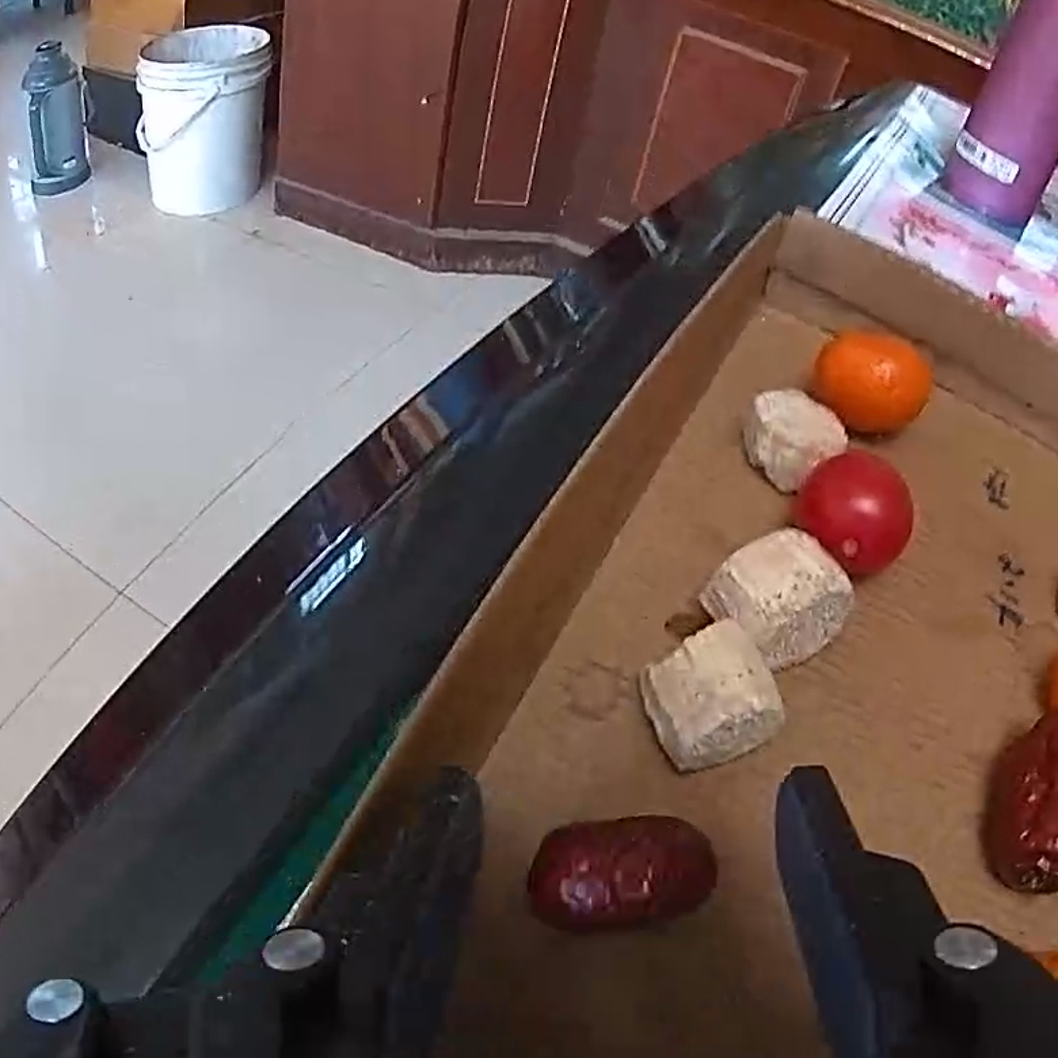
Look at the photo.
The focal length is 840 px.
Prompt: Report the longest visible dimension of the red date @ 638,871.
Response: The overall length of the red date @ 638,871 works out to 1.3 inches.

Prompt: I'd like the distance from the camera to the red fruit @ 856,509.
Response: Judging by eye, the red fruit @ 856,509 is 7.6 inches from the camera.

